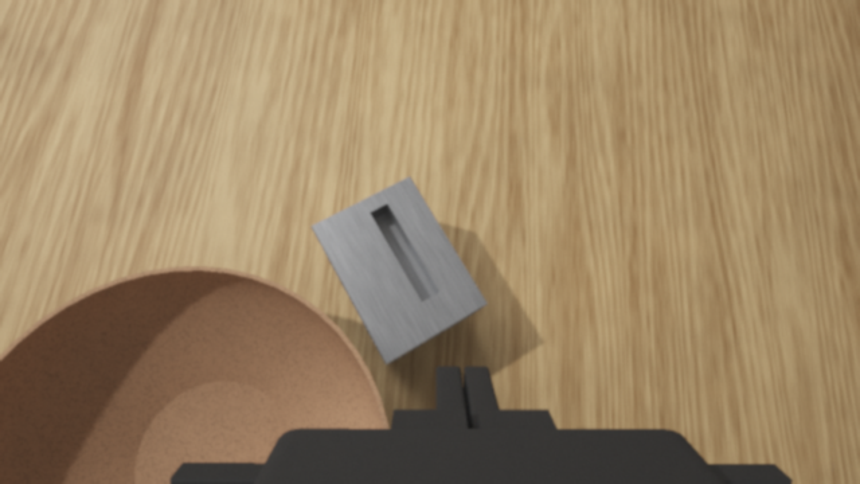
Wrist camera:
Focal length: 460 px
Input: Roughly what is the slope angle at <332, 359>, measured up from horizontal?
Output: around 50°
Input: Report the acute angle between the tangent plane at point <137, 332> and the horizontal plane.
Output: around 43°
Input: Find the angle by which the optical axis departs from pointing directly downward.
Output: around 16°
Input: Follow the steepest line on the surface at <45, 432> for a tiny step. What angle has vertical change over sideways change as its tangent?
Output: around 43°
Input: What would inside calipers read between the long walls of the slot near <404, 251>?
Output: around 1.0 centimetres
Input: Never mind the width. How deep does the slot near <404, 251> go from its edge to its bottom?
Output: around 1.2 centimetres
